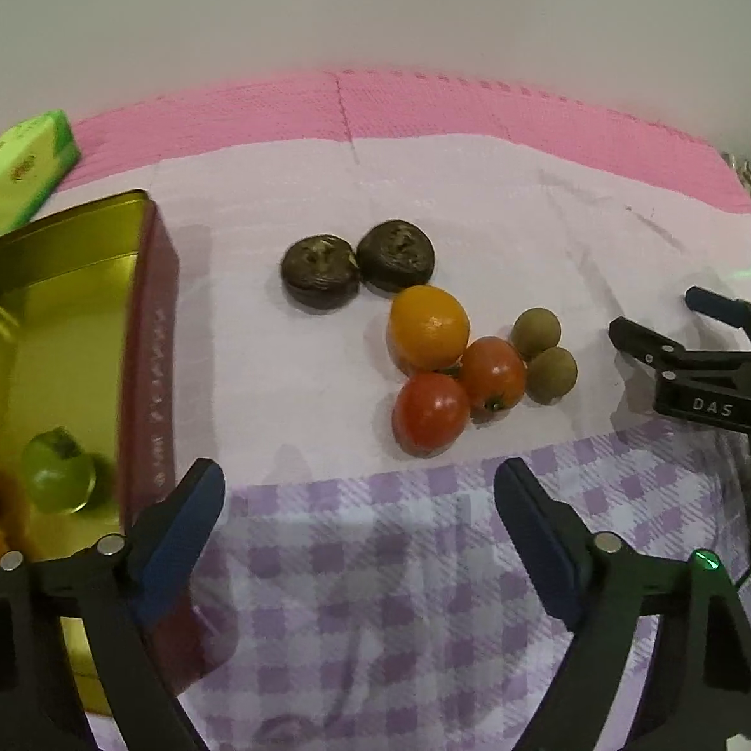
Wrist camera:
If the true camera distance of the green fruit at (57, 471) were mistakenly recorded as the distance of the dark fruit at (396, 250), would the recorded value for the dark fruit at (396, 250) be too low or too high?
Too low
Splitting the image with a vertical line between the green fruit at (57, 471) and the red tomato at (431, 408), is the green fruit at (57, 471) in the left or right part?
Left
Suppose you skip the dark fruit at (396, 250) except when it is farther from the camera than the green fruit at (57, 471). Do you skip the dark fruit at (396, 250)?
No
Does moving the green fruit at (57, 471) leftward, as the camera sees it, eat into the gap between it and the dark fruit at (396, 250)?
No
